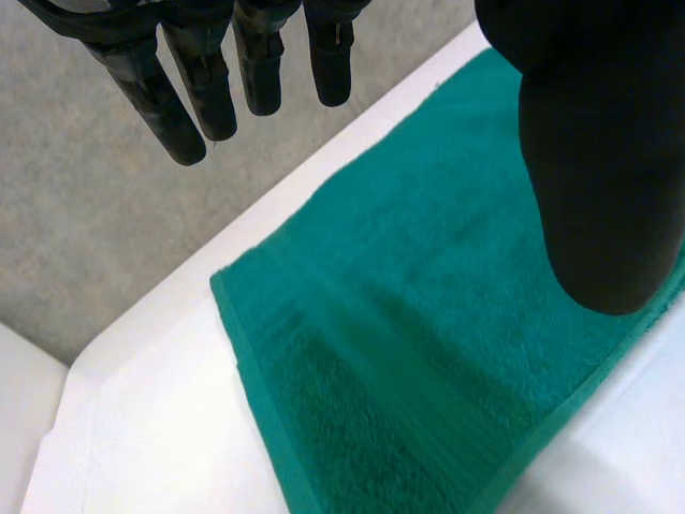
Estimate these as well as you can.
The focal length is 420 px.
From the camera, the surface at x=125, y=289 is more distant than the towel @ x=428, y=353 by 37 centimeters.
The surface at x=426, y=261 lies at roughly 28 centimeters from the camera.
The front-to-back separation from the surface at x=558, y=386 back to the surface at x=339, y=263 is 16 centimeters.
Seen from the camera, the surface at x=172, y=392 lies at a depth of 35 centimeters.
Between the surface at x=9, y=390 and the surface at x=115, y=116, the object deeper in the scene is the surface at x=115, y=116.
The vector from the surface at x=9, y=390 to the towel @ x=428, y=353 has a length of 48 centimeters.
